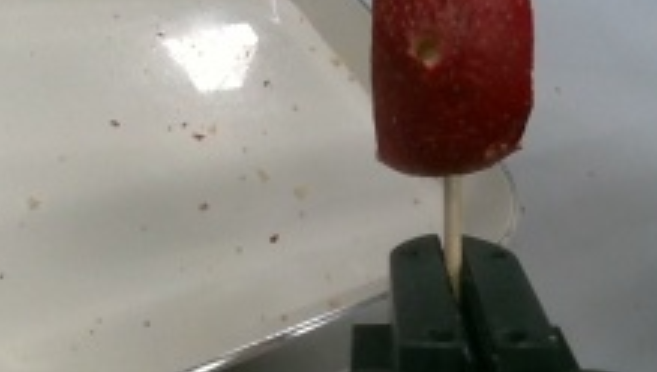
**Find the depth of the spot at pixel (349, 106). Use a full sentence.**
The spot at pixel (349, 106) lies at roughly 20.5 cm from the camera.

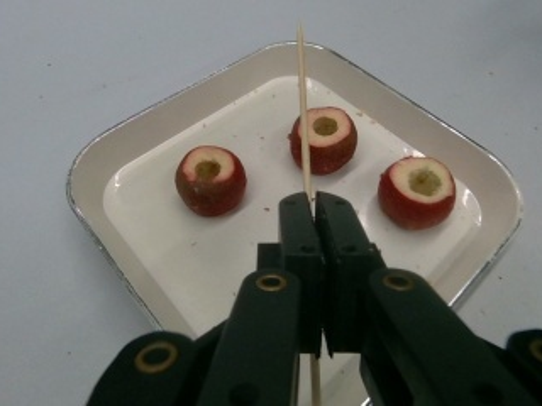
**Find the depth of the spot at pixel (290, 210). Use a full sentence.**
The spot at pixel (290, 210) lies at roughly 9.4 cm from the camera.

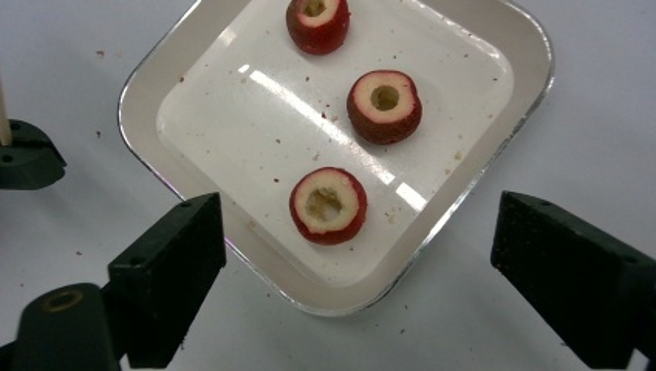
**Find the depth of the spot at pixel (455, 113). Use a full sentence.**
The spot at pixel (455, 113) lies at roughly 14.7 cm from the camera.

